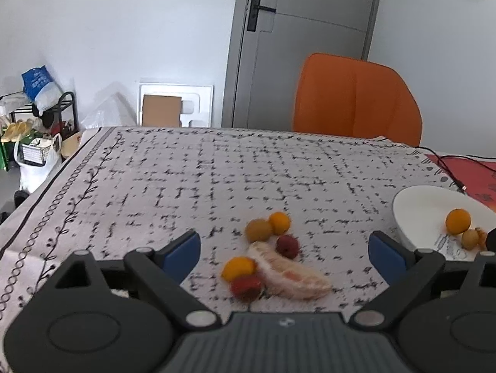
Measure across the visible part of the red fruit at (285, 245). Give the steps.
Physical size: about 2.3 cm
Opposite edges: (276, 242), (299, 250)
Size in pixels = sqrt((299 - 276)^2 + (250 - 242)^2) = 24 px
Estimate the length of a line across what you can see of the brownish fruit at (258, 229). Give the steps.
Physical size: about 2.8 cm
Opposite edges: (244, 232), (272, 228)
Size in pixels = sqrt((272 - 244)^2 + (232 - 228)^2) = 28 px
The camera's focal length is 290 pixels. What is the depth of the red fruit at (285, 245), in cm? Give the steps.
Distance = focal length * physical size / size in pixels = 290 * 2.3 / 24 = 27.8 cm
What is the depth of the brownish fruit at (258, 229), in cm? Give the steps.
Distance = focal length * physical size / size in pixels = 290 * 2.8 / 28 = 29.0 cm
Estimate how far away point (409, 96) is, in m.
0.892
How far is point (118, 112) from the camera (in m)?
1.395
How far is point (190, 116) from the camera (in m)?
1.678
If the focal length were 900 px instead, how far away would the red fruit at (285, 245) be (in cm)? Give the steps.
Distance = focal length * physical size / size in pixels = 900 * 2.3 / 24 = 86.2 cm
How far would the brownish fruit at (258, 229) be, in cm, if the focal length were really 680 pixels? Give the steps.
Distance = focal length * physical size / size in pixels = 680 * 2.8 / 28 = 68.0 cm
